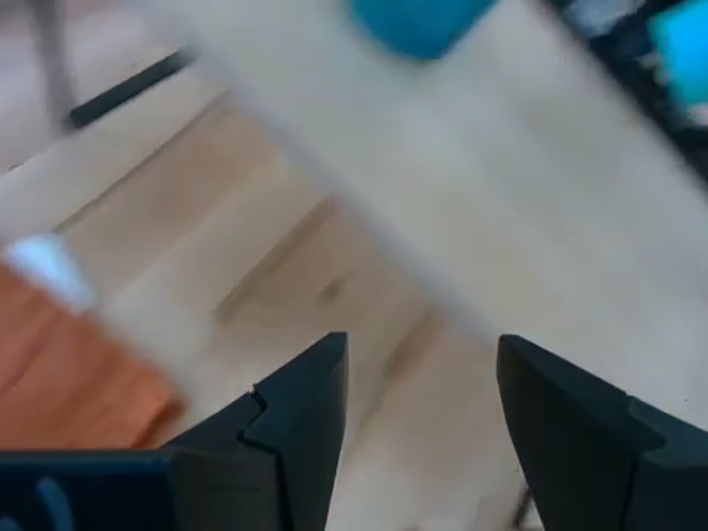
the point at (260, 307) rearward offset from the point at (574, 368)	22.7 centimeters.
the point at (139, 258) z distance from camera	29.1 centimeters.
the point at (260, 307) → the point at (319, 108) length	15.4 centimeters.
